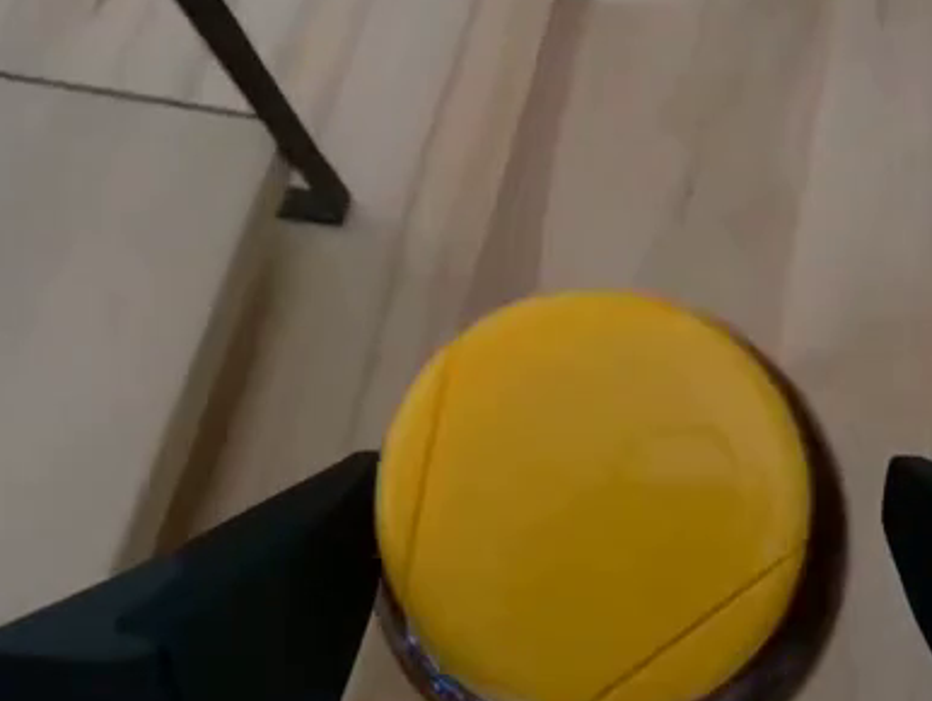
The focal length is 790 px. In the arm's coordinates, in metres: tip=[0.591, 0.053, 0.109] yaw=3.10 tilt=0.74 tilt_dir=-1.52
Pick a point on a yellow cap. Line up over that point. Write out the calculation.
Yellow cap: pixel (592, 479)
Going straight down, the gripper lands at: (652, 498)
Offset right in the image ≈ -0.007 m
Offset up in the image ≈ -0.004 m
Image right, in the arm's axes = (cos(yaw), sin(yaw)) = (cos(3.10), sin(3.10)) = (-0.999, 0.042)
Image up, in the arm's axes = (-sin(yaw), cos(yaw)) = (-0.042, -0.999)
Move = offset right * image right + offset up * image up = -0.007 * (-0.999, 0.042) + (-0.004) * (-0.042, -0.999) = (0.007, 0.004) m
Target = tip + move = (0.591, 0.053) + (0.007, 0.004) = (0.598, 0.057) m
Length of the move = sqrt(0.007^2 + 0.004^2) = 0.008 m
Lined up to begin with (within 0.02 m)? 0.008 < 0.02, so yes
